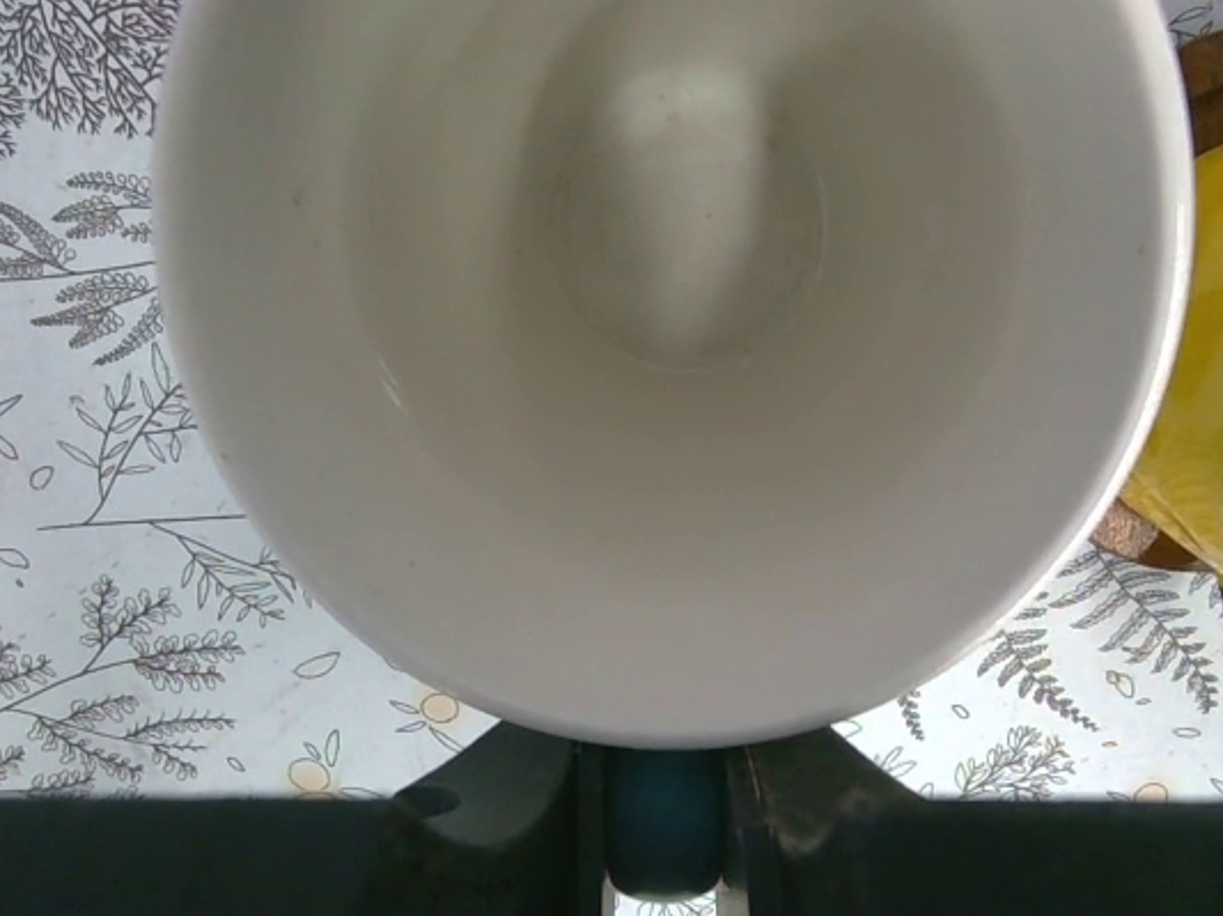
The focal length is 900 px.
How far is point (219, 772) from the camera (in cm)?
21.0
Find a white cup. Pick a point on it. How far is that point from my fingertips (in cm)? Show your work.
Where the fingertips would meet: pixel (667, 631), depth ≈ 14.9 cm
White cup: pixel (675, 334), depth ≈ 14.3 cm
Forward = object depth − fingertip depth = 14.3 − 14.9 = -0.6 cm
Right of the fingertips ≈ 0.2 cm
Down from the fingertips ≈ -4.8 cm
Total distance = √(forward² + right² + down²) = √((-0.6)² + 0.2² + (-4.8)²) = 4.8 cm
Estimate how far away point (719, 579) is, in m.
0.092
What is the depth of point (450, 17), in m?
0.089
